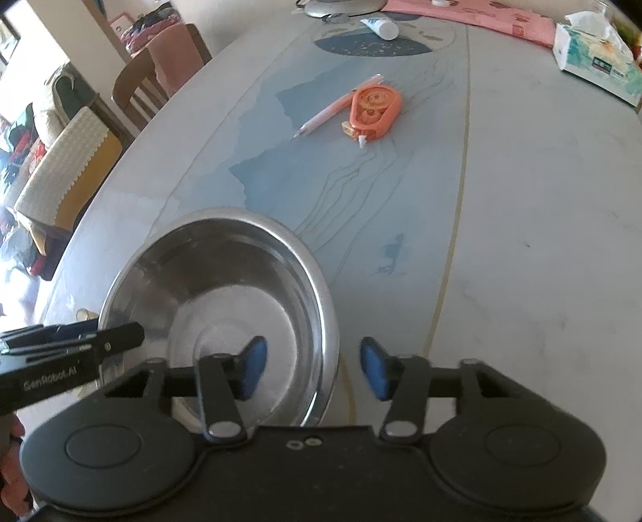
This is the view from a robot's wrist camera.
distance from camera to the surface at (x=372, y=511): 0.036 m
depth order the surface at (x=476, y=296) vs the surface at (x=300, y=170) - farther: the surface at (x=300, y=170)
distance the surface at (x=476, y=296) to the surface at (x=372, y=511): 0.188 m
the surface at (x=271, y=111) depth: 0.324 m
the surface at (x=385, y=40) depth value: 0.350 m
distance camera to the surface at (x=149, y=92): 0.698 m
